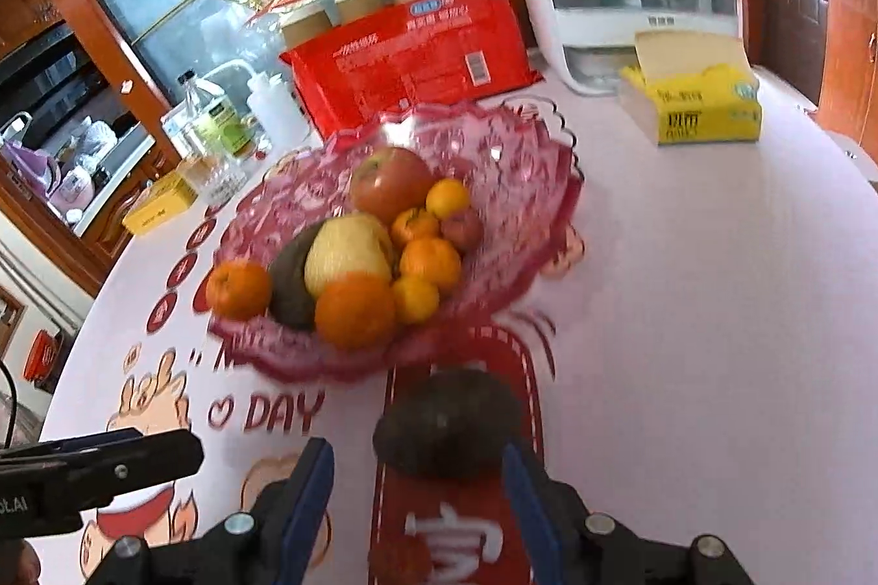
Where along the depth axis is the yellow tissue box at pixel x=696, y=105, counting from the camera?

Depth: 24.3 centimeters.

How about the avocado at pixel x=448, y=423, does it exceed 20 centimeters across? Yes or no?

No

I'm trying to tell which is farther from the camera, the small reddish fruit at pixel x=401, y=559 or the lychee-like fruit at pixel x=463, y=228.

The lychee-like fruit is farther.

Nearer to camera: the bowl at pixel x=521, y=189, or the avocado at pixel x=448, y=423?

Looks like the avocado.

